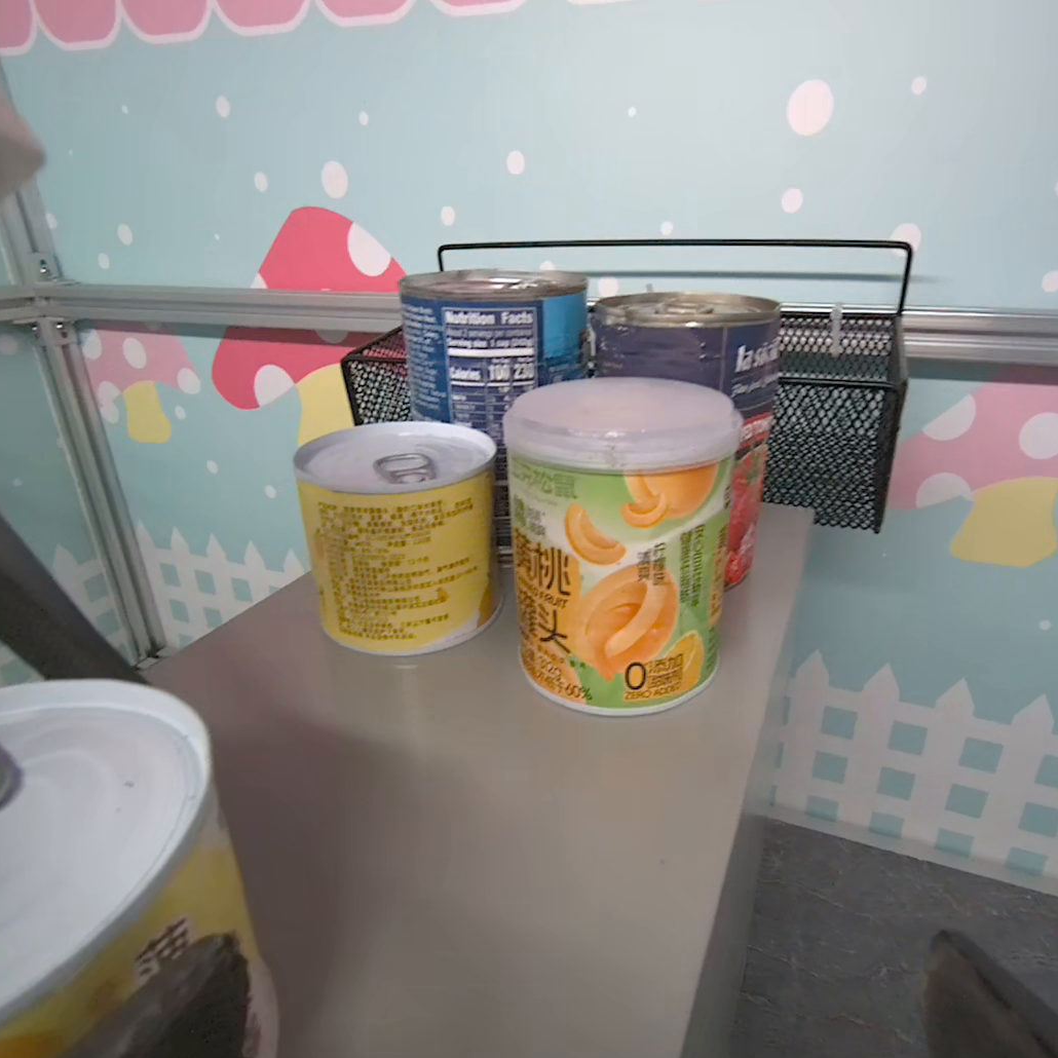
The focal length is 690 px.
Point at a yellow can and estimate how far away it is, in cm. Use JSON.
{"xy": [397, 494], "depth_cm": 23.2}
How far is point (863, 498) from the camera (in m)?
0.398
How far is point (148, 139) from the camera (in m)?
0.677
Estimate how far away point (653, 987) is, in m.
0.146
